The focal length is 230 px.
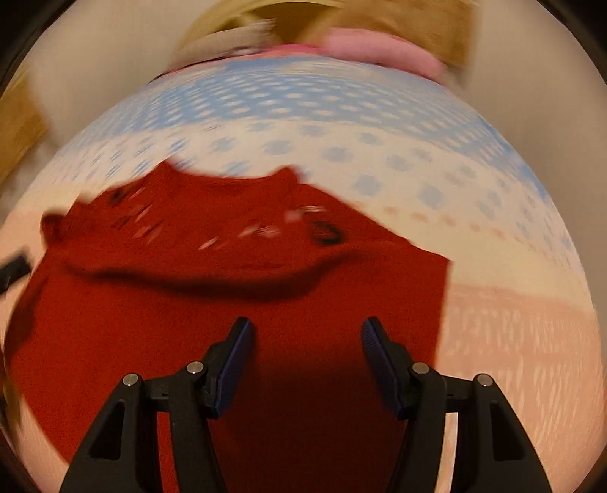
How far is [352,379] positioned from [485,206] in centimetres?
24.7

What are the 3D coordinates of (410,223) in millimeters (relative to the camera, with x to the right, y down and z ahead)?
(93, -34, 192)

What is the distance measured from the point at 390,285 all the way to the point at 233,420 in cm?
13.2

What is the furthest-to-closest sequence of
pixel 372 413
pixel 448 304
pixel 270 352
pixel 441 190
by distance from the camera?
pixel 441 190, pixel 448 304, pixel 270 352, pixel 372 413

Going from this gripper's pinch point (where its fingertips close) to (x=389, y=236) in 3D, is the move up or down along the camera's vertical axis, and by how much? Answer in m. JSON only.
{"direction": "up", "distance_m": 0.057}

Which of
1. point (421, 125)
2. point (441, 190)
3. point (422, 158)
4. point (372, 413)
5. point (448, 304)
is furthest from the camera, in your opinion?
point (421, 125)

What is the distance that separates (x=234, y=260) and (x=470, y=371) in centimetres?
19.2

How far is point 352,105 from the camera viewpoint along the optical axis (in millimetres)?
346

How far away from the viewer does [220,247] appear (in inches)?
6.79

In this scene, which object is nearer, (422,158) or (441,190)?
(441,190)

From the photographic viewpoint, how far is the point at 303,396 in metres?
0.11

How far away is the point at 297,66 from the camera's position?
1.886ft

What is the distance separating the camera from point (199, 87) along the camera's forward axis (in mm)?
473

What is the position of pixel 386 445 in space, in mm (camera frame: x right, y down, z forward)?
(44, 101, 94)

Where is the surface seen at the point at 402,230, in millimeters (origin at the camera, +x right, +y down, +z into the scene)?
(84, -27, 188)

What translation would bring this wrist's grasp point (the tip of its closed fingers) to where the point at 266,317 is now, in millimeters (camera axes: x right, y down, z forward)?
(-26, -1, 13)

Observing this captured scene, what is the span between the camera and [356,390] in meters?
0.11

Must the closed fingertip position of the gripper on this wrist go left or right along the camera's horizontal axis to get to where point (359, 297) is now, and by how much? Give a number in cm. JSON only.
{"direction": "right", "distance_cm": 3.4}

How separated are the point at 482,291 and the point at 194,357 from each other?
0.732 feet

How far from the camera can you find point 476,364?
0.411 feet

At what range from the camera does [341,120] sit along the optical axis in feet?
0.99

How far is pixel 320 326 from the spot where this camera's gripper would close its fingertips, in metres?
0.01

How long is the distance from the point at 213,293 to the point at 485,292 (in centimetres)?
21.6

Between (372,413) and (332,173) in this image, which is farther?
(332,173)

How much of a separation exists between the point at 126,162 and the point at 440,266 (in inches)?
16.61

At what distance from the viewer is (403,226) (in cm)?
19.1

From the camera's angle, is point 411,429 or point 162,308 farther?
point 162,308
